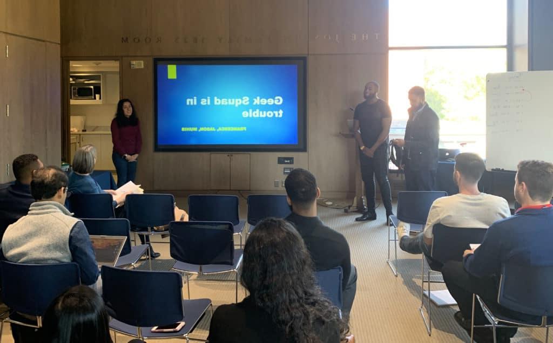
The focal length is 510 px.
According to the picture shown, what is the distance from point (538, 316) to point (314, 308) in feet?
5.61

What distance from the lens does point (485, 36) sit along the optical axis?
8.88 m

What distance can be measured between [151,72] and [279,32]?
7.82ft

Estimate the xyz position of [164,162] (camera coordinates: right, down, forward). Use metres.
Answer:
(-2.00, -0.17, 9.07)

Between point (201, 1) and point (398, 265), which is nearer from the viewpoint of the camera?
point (398, 265)

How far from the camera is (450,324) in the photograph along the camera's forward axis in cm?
358

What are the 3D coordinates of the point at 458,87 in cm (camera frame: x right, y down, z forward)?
(324, -149, 899)

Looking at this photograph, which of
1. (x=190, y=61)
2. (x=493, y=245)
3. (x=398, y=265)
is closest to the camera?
(x=493, y=245)

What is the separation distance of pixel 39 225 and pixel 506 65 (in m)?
8.41

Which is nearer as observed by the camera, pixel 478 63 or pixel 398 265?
pixel 398 265

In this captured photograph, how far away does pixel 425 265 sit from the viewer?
15.9 ft

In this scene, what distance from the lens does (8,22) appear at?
23.2 ft

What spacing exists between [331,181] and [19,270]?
678cm

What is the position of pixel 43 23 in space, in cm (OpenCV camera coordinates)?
(-356, -226, 772)

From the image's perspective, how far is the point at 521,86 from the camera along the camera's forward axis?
19.0ft

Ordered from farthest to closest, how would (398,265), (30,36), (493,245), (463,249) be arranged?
1. (30,36)
2. (398,265)
3. (463,249)
4. (493,245)

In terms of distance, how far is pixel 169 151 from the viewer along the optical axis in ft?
29.7

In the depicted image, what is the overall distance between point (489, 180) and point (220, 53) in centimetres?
507

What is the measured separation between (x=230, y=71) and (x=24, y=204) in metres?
5.69

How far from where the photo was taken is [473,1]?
8.87 metres

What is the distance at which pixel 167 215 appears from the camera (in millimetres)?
4609

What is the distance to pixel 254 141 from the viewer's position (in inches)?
354
